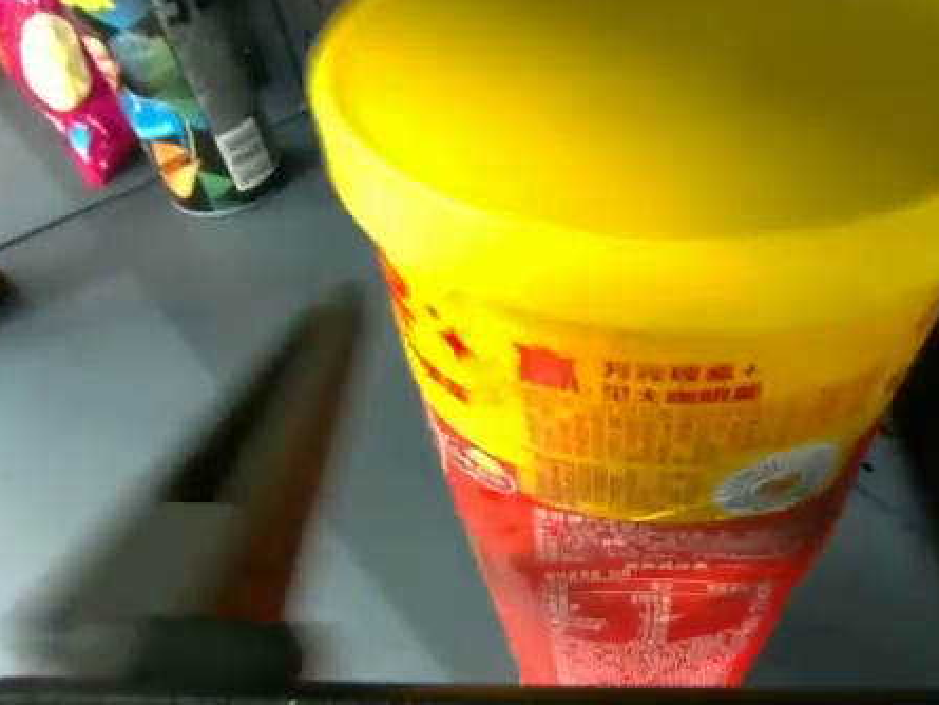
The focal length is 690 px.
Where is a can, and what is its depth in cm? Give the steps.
Pixel: (148, 5)
Opposite edges: (121, 94), (228, 34)
Span in pixels = √((228 - 121)² + (94 - 34)²) = 123 px
Physical span ≈ 5.8 cm
Depth = focal length · physical span / span in pixels = 690 · 5.8 / 123 = 32.5 cm
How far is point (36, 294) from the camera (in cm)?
34.9
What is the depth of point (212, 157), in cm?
36.1
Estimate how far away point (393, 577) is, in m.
0.244
